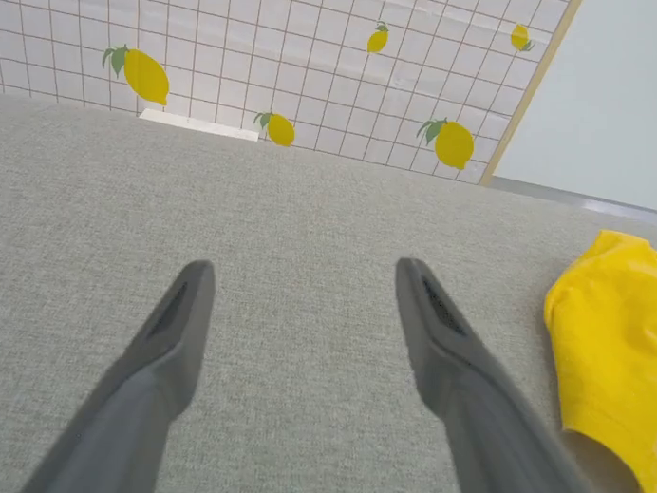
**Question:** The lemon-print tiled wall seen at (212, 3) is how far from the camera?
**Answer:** 72.3 centimetres

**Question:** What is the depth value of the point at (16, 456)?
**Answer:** 13.8 centimetres

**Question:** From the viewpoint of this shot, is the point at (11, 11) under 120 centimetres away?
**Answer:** yes

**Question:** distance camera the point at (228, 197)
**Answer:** 28.2 centimetres

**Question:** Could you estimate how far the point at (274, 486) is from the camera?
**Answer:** 15.4 centimetres

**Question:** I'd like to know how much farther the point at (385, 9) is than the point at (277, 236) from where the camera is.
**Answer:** 48.5 centimetres

